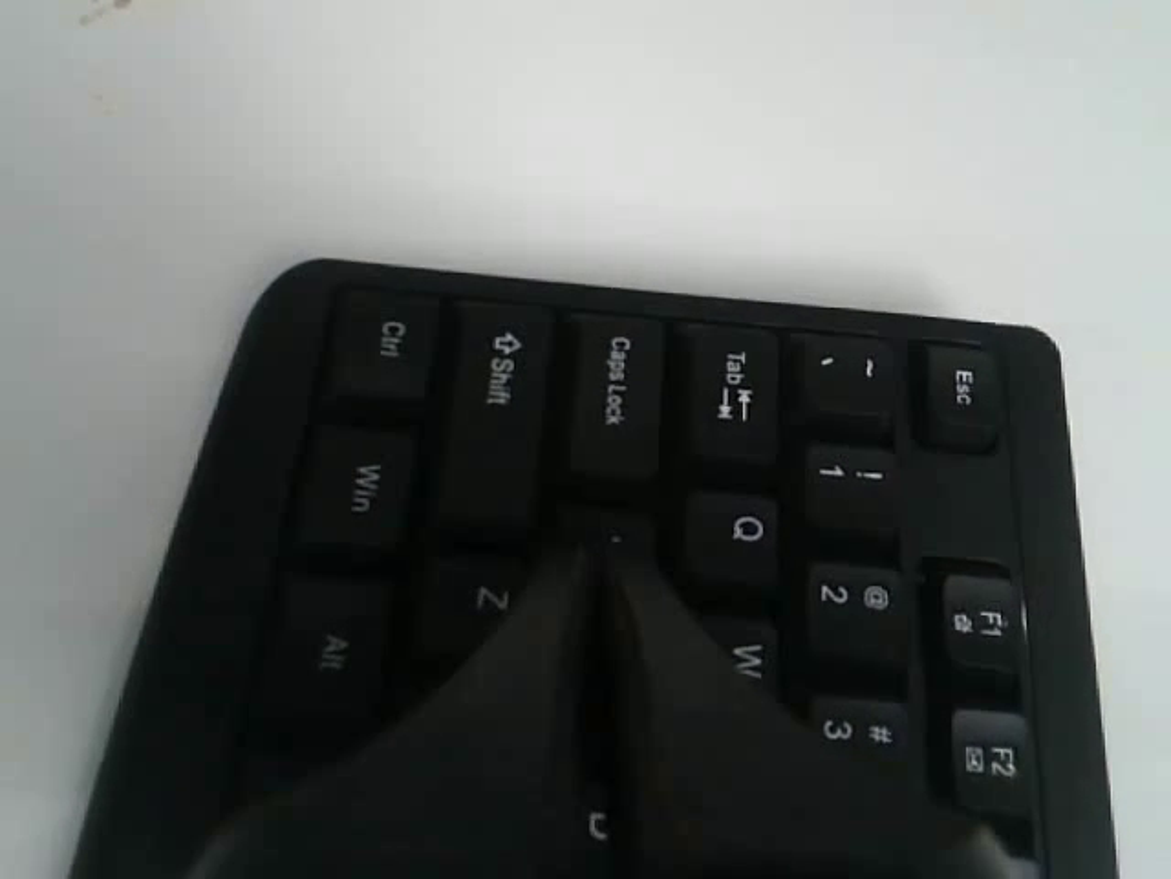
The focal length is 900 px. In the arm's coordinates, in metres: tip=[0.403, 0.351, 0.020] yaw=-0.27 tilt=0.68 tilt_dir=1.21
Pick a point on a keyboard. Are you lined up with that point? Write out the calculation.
Keyboard: pixel (844, 484)
Going straight down, the gripper lands at: (577, 664)
Offset right in the picture ≈ 0.039 m
Offset up in the picture ≈ 0.026 m
Picture right, in the arm's axes = (cos(yaw), sin(yaw)) = (cos(-0.27), sin(-0.27)) = (0.964, -0.267)
Picture up, in the arm's axes = (-sin(yaw), cos(yaw)) = (0.267, 0.964)
Move = offset right × picture right + offset up × picture up = 0.039 × (0.964, -0.267) + 0.026 × (0.267, 0.964) = (0.045, 0.015) m
Target = tip + move = (0.403, 0.351) + (0.045, 0.015) = (0.448, 0.366) m
Distance to move = √(0.045² + 0.015²) = 0.047 m
Lined up (within 0.02 m)? 0.047 ≥ 0.02, so no
